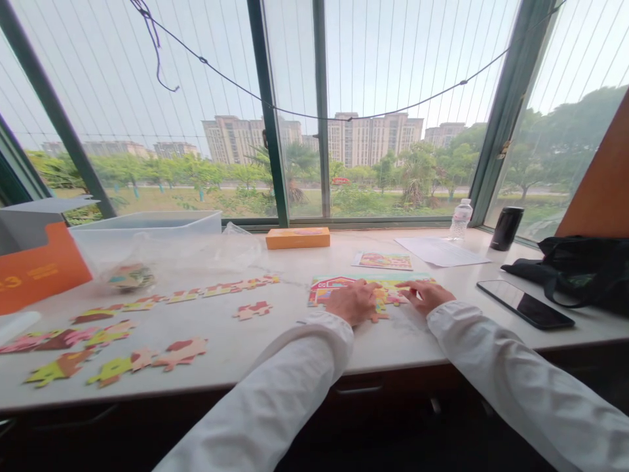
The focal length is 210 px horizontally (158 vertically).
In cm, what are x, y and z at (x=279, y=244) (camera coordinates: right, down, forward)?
(-11.7, 4.1, 76.9)

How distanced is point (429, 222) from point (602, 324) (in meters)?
0.75

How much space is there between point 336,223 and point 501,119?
91.4cm

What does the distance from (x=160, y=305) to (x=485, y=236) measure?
1.35m

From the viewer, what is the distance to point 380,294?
454mm

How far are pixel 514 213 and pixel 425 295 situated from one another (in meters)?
0.59

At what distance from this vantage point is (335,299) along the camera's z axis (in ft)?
1.26

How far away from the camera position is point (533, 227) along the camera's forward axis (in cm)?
69.6

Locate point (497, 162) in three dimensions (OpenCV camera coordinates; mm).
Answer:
(838, -447, 806)

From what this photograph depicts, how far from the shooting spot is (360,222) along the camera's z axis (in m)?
1.01

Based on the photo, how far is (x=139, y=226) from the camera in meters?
0.91

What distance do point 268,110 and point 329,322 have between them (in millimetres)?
887

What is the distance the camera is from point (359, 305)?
36.4 cm

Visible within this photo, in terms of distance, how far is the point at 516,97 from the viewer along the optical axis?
66.6 cm

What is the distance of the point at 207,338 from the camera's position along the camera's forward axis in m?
0.39

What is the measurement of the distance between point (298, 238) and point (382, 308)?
17.50 inches

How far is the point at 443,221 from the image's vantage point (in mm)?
990

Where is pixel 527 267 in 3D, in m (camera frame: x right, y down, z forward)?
(0.562, 0.114, 0.459)
